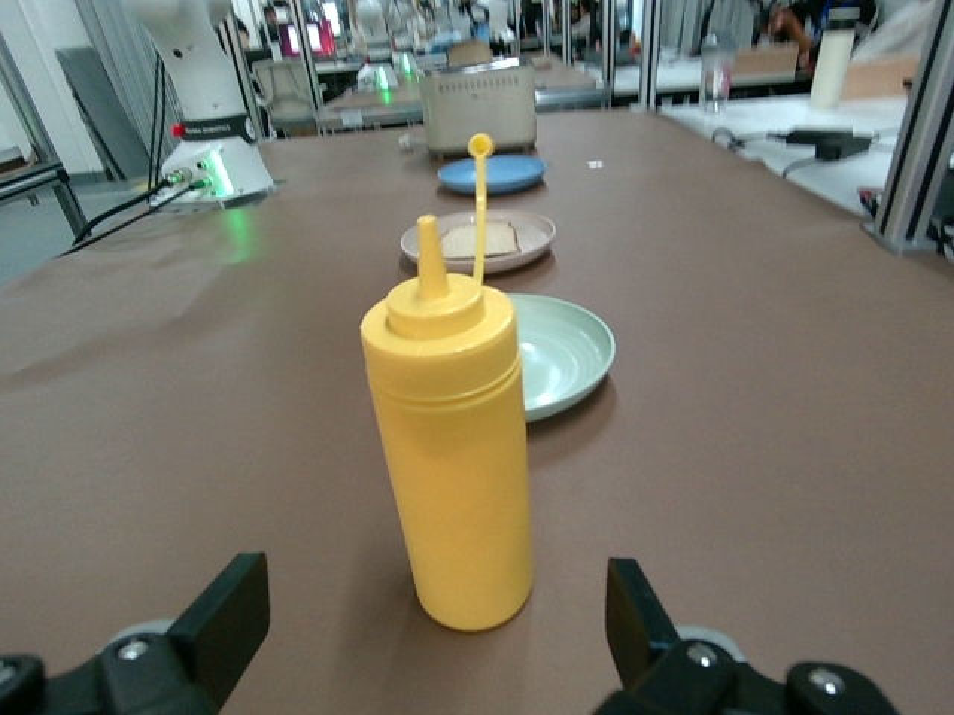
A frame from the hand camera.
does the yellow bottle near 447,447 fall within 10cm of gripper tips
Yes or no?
yes
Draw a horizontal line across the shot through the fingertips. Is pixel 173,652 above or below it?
below
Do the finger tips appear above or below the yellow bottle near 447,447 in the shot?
below
